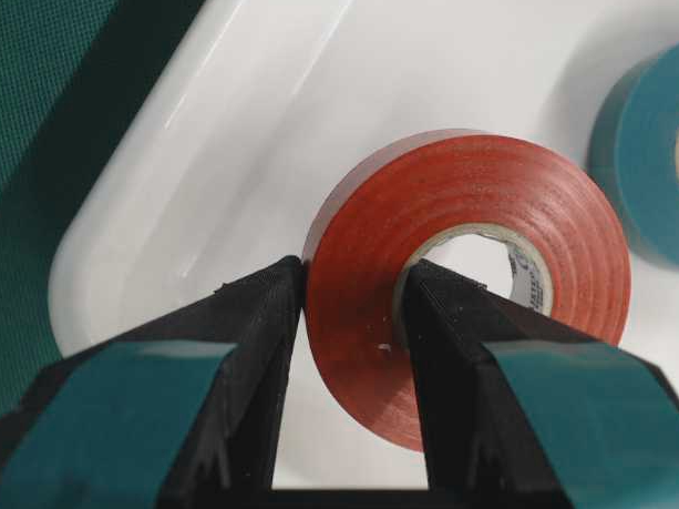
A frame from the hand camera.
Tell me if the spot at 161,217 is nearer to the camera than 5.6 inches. Nope.
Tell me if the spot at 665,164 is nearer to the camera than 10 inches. Yep.
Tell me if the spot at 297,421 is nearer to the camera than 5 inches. Nope.
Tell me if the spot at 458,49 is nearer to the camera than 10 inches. Yep.
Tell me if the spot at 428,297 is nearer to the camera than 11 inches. Yep.
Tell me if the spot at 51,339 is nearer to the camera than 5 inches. Nope.
